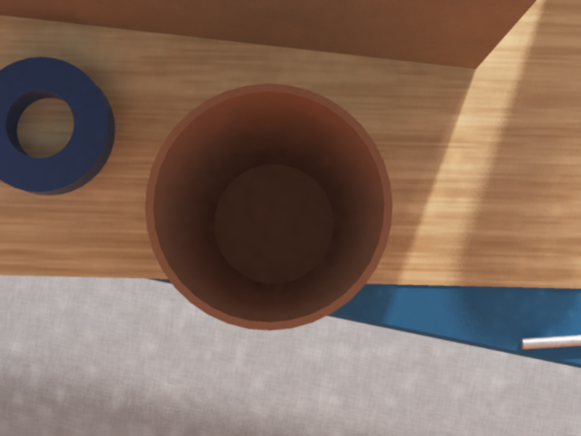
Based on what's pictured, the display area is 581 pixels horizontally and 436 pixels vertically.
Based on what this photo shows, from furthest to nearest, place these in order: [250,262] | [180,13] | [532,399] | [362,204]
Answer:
[532,399] > [250,262] > [180,13] > [362,204]

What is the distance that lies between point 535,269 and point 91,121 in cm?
22.3

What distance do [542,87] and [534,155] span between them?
0.03 metres

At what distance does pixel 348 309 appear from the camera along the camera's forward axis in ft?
1.52

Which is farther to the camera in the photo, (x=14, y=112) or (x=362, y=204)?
(x=14, y=112)

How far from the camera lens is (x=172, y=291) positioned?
3.844 feet

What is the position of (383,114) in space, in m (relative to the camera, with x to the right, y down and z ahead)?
(0.045, -0.051, 0.470)

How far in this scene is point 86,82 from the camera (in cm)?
45.1

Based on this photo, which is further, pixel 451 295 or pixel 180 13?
pixel 451 295

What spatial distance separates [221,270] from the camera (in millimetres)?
431

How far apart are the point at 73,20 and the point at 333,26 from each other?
13.2cm

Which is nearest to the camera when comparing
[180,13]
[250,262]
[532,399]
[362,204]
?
[362,204]

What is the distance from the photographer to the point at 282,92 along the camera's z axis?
35.5cm

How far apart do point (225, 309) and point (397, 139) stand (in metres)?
0.15

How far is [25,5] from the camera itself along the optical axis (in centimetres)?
44.8

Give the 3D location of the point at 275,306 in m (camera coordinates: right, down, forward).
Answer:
(-0.006, 0.036, 0.387)

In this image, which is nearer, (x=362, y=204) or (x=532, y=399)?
(x=362, y=204)

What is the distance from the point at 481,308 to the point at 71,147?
209 mm

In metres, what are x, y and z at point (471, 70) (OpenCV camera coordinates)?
(0.089, -0.072, 0.471)

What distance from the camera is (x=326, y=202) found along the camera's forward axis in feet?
1.52

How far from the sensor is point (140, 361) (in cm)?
116.6

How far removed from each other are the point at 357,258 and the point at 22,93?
185 millimetres

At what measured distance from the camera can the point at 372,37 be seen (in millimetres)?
434
